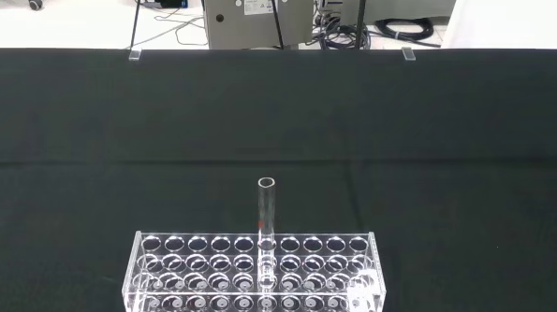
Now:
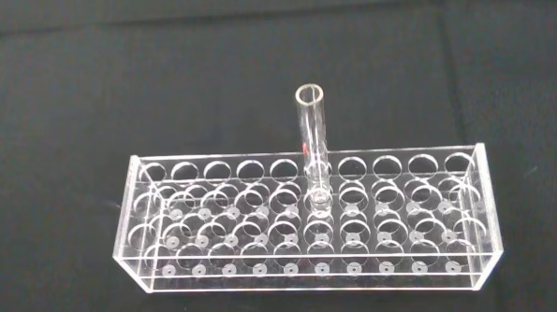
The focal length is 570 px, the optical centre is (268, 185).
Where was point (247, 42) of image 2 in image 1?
[214, 178]
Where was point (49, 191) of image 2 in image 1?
[59, 268]
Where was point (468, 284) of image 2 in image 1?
out of view
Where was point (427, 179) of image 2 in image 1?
[339, 262]
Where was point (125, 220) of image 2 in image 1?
[131, 269]
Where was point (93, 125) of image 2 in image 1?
[96, 225]
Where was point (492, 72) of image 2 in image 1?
[382, 205]
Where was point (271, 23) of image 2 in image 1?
[232, 168]
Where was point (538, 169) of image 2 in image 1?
[413, 263]
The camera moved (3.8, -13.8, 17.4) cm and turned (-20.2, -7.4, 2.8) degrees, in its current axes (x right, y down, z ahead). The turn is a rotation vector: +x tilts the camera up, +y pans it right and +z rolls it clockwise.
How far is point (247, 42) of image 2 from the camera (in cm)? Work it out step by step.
Same point in image 1: (214, 178)
Lens distortion: small
Corrected for the turn = (214, 178) rotated by (20.2, 7.4, -2.8) degrees = (282, -31)
Disparity in y = -31 - 42 = -73 px
Pixels from centre = -31 - 185 = -216 px
Depth = (focal length * move down - pixels from centre * move ahead) / disparity = (570 * (-13.8) - (-216) * 17.4) / (-73) = (-7866 - (-3758.4)) / (-73) = -4107.6 / (-73) = 56.3 cm
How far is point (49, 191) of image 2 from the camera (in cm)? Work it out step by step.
Same point in image 1: (59, 268)
Lens distortion: small
Corrected for the turn = (59, 268) rotated by (20.2, 7.4, -2.8) degrees = (138, 73)
Disparity in y = 73 - 191 = -118 px
Pixels from centre = 73 - 185 = -112 px
Depth = (focal length * move down - pixels from centre * move ahead) / disparity = (570 * (-13.8) - (-112) * 17.4) / (-118) = (-7866 - (-1948.8)) / (-118) = -5917.2 / (-118) = 50.1 cm
